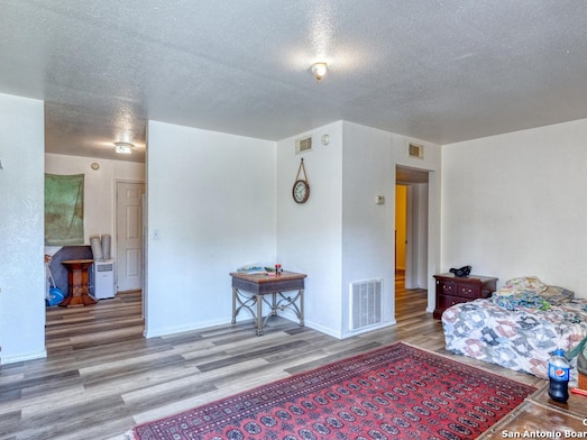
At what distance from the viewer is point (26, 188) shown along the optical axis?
11.4 ft

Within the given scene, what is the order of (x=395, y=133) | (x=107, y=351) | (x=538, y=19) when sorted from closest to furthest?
(x=538, y=19) < (x=107, y=351) < (x=395, y=133)

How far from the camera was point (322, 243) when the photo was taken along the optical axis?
439 centimetres

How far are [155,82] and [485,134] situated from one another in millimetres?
4001

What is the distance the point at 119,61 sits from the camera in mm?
2648

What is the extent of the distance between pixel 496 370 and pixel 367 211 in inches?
83.0

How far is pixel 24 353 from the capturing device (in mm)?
3462

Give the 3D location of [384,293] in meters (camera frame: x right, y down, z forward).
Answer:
(1.17, 0.95, 4.60)

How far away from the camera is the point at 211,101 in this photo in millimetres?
3492

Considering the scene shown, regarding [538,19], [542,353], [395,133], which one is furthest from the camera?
[395,133]

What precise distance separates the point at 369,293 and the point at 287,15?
3277mm

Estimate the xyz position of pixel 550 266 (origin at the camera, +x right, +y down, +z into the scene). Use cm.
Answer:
(305, 55, 420)

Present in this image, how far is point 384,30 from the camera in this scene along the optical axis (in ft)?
7.18

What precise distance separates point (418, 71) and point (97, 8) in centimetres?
218

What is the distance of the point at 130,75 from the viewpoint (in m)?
2.91

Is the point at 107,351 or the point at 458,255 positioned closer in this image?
the point at 107,351

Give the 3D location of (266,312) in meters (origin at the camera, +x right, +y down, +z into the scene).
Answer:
(-0.37, 1.28, 4.98)

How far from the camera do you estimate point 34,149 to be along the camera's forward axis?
11.5ft

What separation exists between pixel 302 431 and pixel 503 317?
2219 mm

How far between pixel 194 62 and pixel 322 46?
0.96m

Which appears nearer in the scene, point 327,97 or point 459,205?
point 327,97

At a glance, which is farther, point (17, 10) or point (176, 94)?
point (176, 94)

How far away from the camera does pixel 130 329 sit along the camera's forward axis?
4.48m
